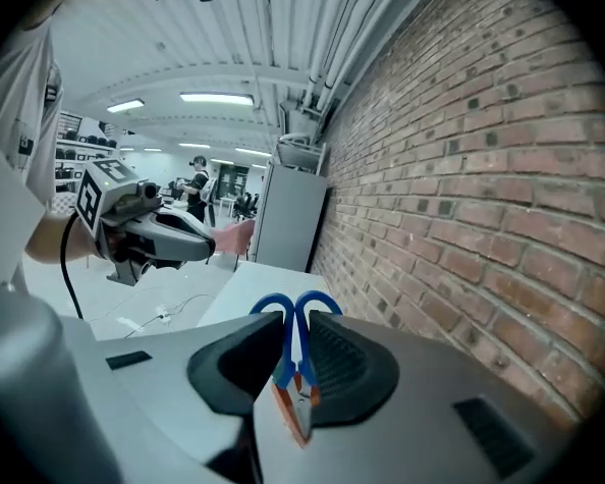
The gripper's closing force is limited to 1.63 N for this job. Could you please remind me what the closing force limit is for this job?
The closing force limit for this job is 1.63 N.
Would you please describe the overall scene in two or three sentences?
This is a wide-angle view of an indoor workspace with a brick wall on the right and a white ceiling with bright lights and pipes. A gripper's dark fingertips are in the foreground, and someone on the left is holding another device with black-and-white square markers. Farther back there are a tall grey cabinet, shelves and another person.
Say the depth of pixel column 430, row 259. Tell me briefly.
I'd say 34.2 centimetres.
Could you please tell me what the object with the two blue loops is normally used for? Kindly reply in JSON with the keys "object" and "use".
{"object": "scissors", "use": "cutting materials such as paper"}
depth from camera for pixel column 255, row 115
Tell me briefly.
It's about 263.5 centimetres away.
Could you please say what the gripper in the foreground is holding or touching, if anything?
The gripper is holding a pair of scissors with blue handles between its dark fingertips.
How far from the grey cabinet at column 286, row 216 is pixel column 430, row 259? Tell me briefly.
roughly 112.7 centimetres
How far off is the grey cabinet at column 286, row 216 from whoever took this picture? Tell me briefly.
Roughly 132.8 centimetres.
